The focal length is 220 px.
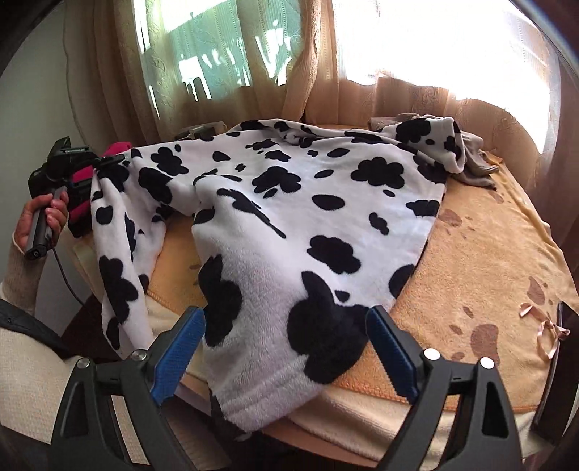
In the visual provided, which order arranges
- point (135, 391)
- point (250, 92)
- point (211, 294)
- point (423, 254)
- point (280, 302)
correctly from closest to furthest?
point (135, 391), point (280, 302), point (211, 294), point (423, 254), point (250, 92)

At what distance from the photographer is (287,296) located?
0.141 meters

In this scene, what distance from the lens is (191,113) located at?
784mm

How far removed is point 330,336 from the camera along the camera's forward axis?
0.128m

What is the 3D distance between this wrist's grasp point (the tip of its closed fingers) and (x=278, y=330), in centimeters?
1.5

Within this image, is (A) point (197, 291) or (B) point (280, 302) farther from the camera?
(A) point (197, 291)

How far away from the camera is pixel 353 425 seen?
0.106 meters

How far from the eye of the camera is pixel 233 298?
0.487ft

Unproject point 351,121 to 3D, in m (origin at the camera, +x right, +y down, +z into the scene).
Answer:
(0.196, -0.368, 0.553)

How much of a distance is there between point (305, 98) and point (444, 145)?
15.60 inches

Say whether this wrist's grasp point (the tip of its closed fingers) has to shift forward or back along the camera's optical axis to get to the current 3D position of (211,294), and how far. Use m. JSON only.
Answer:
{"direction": "forward", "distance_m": 0.032}

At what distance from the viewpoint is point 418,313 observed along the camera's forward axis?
0.159 metres

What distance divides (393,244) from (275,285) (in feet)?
0.423

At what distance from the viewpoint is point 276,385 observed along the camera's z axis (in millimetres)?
112

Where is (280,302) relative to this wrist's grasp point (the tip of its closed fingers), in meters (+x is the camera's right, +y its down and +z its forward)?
(-0.003, -0.001, 0.010)

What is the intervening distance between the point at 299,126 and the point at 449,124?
0.307 meters

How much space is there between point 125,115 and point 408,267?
53.65 inches

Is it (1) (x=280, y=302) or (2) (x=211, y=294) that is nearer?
(1) (x=280, y=302)

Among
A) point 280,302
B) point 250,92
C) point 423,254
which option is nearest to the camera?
point 280,302

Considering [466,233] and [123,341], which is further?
[466,233]

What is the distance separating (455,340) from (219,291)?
19.7 cm

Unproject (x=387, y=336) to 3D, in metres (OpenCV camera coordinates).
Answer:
(0.044, 0.038, 0.082)

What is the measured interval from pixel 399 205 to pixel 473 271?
12.3 centimetres

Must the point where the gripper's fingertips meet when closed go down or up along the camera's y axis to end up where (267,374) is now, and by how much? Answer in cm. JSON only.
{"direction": "down", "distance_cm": 3.8}

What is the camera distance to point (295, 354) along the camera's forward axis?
4.79 inches

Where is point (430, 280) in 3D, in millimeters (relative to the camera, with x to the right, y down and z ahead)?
(141, 33, 179)

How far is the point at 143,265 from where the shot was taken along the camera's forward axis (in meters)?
0.229
